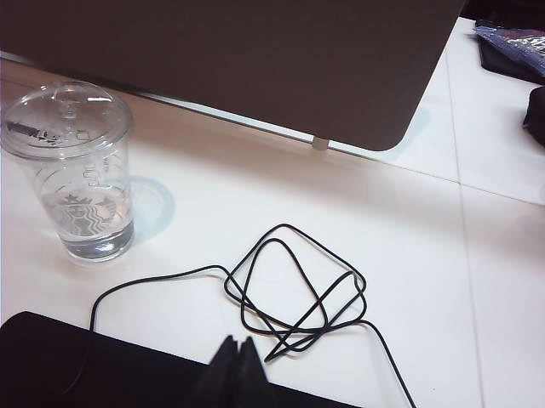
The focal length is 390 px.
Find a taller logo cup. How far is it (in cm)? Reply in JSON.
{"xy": [81, 170], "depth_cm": 28.8}
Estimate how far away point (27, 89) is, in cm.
55.4
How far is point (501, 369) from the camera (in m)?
0.356
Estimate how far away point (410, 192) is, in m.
0.513
